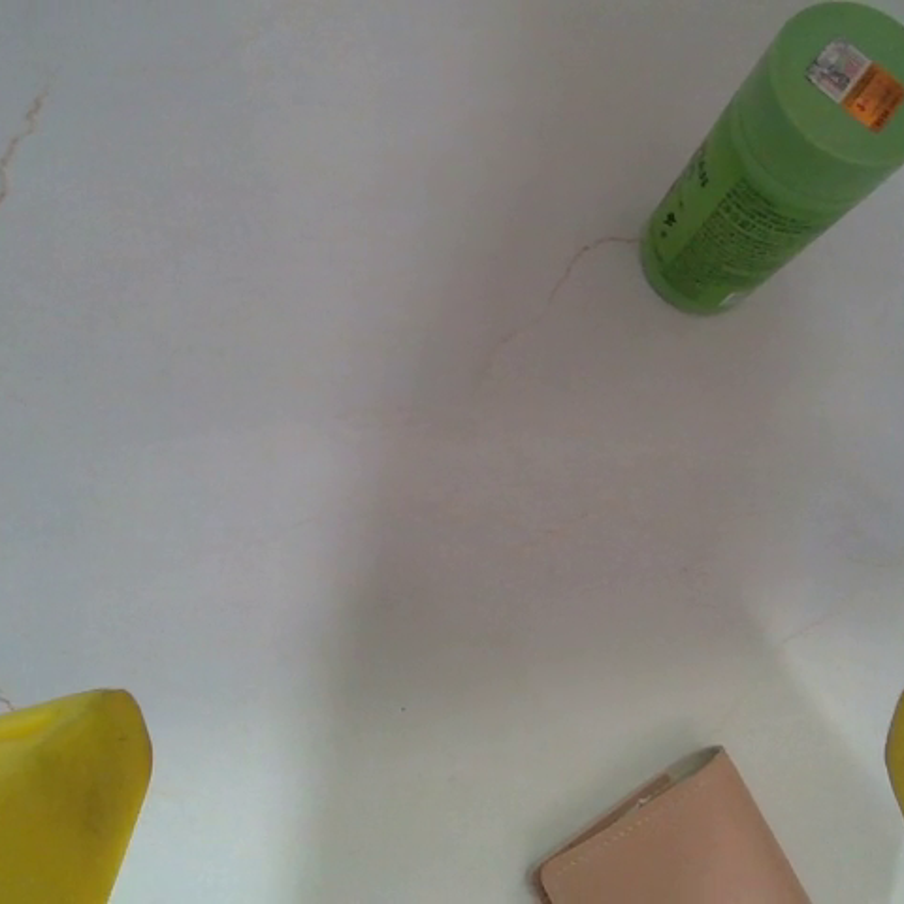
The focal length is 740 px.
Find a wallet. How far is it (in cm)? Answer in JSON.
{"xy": [673, 846], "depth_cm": 23.1}
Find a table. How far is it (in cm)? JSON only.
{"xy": [277, 469], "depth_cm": 25.8}
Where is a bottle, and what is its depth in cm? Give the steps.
Position in the image: (786, 162)
Edge pixels: (727, 106), (839, 218)
Apparent size = √((839 − 727)² + (218 − 106)²) = 158 px
Actual size ≈ 4.6 cm
Distance from the camera = focal length × actual size / apparent size = 740 × 4.6 / 158 = 21.5 cm
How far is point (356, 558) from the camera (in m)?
0.256
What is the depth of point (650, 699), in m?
0.260
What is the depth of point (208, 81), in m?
0.284
